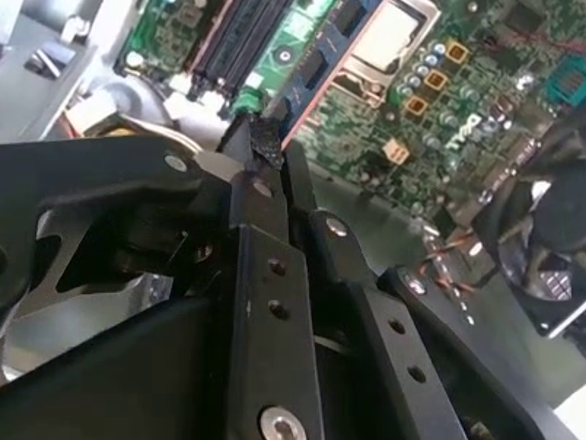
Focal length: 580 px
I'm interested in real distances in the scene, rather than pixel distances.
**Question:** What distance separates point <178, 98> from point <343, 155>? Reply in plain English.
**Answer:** approx 108 millimeters

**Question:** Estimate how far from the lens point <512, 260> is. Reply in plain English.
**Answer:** I'd say 302 millimeters.

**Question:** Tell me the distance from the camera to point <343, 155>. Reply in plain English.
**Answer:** The depth is 364 millimeters.

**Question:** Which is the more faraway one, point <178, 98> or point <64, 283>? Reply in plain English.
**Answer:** That would be point <178, 98>.

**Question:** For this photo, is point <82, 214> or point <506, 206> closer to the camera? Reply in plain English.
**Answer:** Point <82, 214>, I think.

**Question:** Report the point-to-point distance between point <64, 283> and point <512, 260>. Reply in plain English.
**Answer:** Close to 253 millimeters.

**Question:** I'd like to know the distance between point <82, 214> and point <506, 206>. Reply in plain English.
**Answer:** That's roughly 276 millimeters.

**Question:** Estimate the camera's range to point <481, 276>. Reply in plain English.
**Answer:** Roughly 349 millimeters from the viewpoint.

